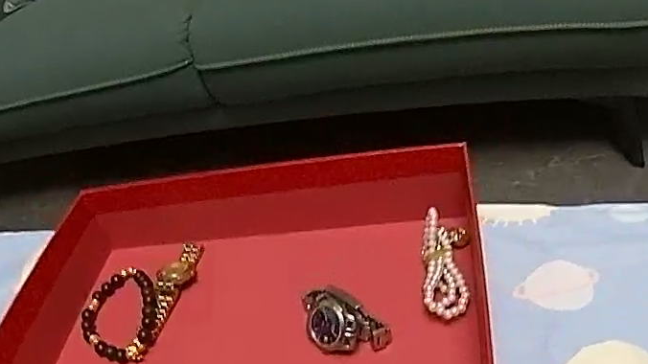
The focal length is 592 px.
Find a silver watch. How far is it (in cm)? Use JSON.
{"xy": [339, 327], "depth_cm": 27.1}
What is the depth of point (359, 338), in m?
0.276
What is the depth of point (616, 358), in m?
0.243
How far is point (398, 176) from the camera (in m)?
0.318
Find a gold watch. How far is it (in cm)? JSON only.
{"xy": [177, 274], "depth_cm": 32.2}
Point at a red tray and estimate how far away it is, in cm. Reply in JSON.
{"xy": [9, 330], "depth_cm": 26.5}
